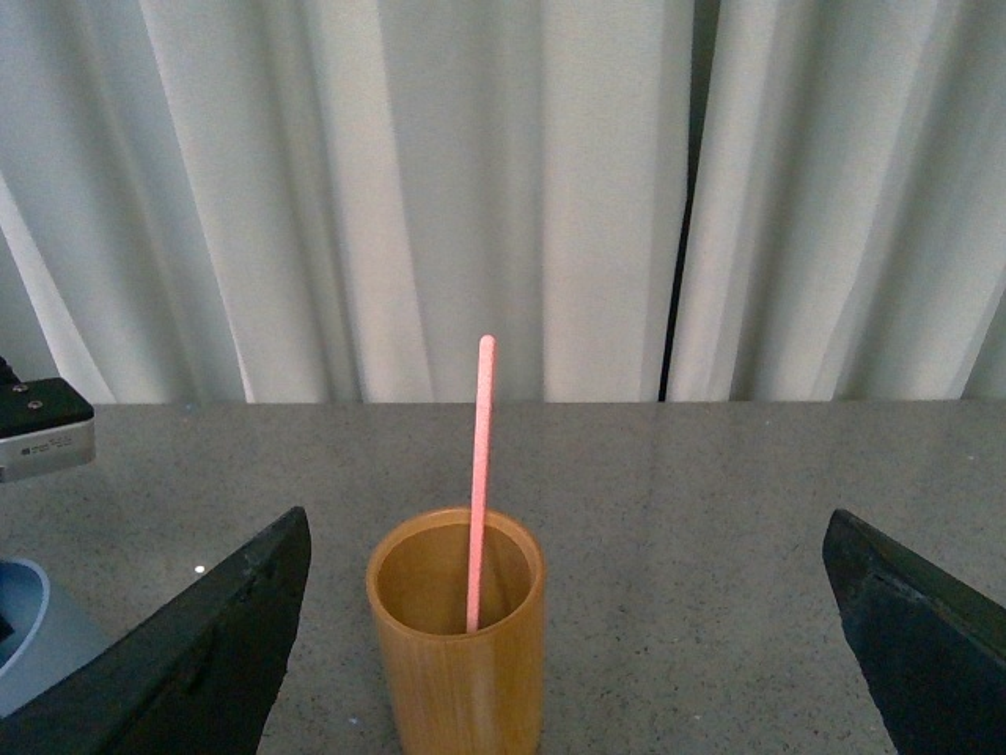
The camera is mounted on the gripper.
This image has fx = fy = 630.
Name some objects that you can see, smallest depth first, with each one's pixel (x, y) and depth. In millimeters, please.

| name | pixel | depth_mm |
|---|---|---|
| brown cup | [455, 691] | 271 |
| pink stick | [486, 362] | 300 |
| white curtain | [201, 200] | 536 |

